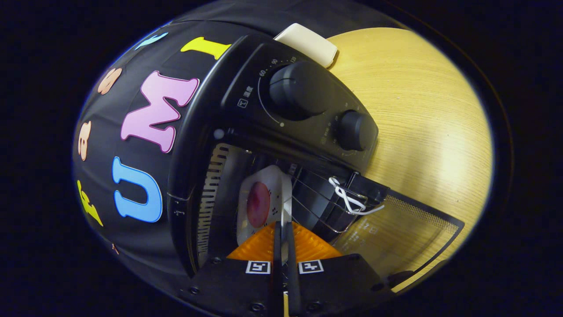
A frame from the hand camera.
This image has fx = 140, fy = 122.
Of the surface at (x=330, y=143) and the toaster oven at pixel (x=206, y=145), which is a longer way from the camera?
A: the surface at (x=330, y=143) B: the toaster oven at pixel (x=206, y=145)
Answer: A: the surface at (x=330, y=143)
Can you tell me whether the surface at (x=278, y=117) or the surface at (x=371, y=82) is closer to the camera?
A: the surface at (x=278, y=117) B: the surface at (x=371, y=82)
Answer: A: the surface at (x=278, y=117)
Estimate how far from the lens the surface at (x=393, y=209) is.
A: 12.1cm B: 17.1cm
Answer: A: 12.1cm
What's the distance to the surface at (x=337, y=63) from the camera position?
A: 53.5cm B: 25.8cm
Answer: B: 25.8cm
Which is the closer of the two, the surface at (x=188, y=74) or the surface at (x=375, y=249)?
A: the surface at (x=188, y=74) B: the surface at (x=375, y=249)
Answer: B: the surface at (x=375, y=249)
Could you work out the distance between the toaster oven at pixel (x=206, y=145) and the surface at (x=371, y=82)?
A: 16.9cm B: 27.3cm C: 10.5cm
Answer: B: 27.3cm
